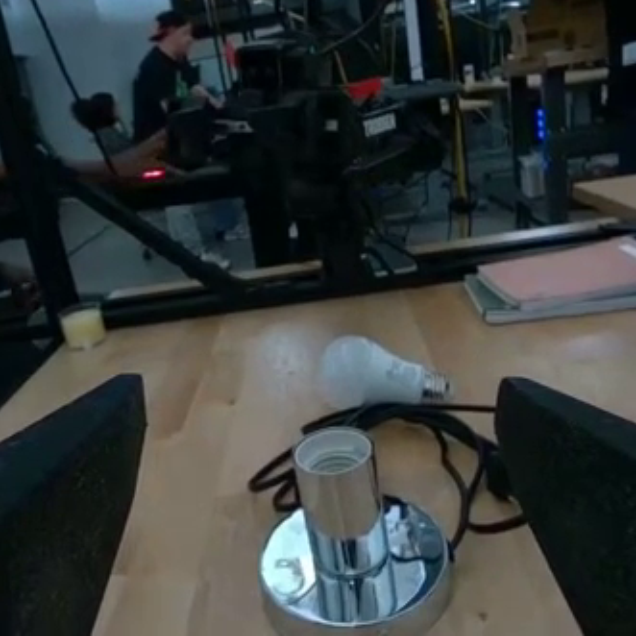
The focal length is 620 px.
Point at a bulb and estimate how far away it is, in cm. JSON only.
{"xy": [366, 377], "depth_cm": 46.8}
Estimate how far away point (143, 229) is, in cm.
79.6
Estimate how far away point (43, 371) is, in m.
0.733
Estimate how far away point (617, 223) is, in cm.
80.8
